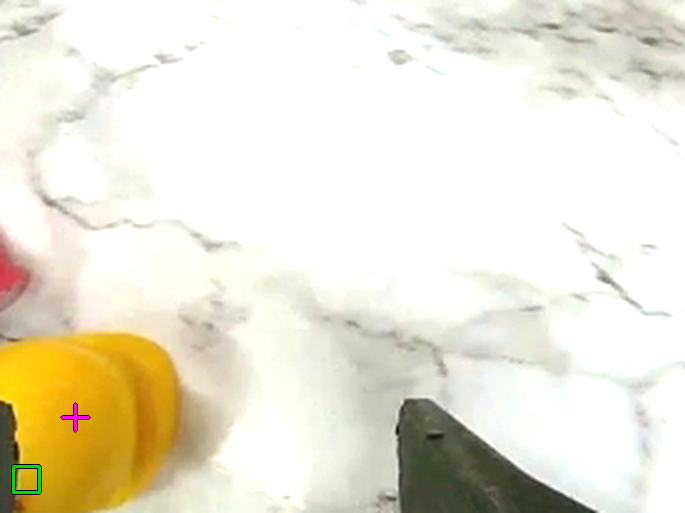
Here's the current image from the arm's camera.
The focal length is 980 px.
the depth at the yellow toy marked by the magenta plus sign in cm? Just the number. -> 18.4
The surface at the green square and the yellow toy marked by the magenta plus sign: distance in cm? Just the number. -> 1.5
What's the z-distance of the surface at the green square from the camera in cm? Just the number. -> 17.8
